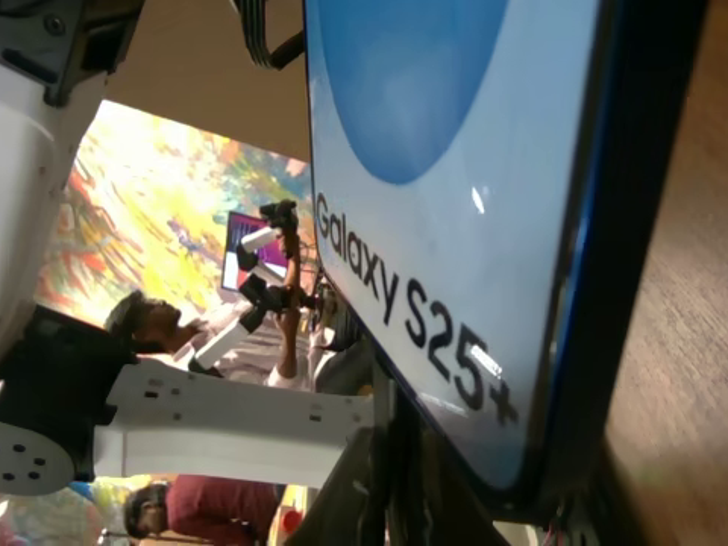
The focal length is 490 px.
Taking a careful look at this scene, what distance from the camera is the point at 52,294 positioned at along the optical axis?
9.005 feet

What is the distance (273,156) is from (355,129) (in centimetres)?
247.1

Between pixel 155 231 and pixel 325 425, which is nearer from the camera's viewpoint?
pixel 325 425

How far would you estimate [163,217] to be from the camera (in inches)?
100.34

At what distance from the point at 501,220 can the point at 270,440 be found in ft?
0.979

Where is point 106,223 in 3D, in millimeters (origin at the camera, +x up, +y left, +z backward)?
(250, 1296, -2553)

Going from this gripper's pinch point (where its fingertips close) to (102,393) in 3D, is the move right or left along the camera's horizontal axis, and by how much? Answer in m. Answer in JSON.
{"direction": "left", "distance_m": 0.159}

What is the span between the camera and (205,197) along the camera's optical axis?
8.250 feet

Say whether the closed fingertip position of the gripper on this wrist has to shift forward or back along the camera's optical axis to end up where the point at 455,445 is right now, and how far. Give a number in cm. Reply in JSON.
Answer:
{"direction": "back", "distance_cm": 3.8}

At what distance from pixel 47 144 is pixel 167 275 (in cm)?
267.3

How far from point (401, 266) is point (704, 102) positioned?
0.409m

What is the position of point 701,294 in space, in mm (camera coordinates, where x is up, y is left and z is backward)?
(-15, -232, -324)

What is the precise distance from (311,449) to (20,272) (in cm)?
18.8

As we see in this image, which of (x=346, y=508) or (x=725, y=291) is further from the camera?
(x=725, y=291)

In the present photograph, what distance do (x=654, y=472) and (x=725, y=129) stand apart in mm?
247

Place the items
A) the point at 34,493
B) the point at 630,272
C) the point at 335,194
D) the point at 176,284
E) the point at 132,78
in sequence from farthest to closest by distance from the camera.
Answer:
the point at 176,284, the point at 132,78, the point at 34,493, the point at 335,194, the point at 630,272

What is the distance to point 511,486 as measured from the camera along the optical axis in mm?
47

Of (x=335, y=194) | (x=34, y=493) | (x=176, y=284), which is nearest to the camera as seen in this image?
(x=335, y=194)

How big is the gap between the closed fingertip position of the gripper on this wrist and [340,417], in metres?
0.255

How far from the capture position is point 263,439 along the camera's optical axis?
31.0cm

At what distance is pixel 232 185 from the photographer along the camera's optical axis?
2.494 metres

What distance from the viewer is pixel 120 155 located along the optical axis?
236.9 centimetres

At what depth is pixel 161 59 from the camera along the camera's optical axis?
0.700m

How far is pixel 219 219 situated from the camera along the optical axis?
2579mm

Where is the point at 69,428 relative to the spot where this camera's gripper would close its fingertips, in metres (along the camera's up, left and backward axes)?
(-0.051, 0.168, -0.184)

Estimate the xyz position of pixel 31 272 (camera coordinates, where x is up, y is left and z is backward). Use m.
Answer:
(0.000, 0.170, -0.260)

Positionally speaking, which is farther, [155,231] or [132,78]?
[155,231]
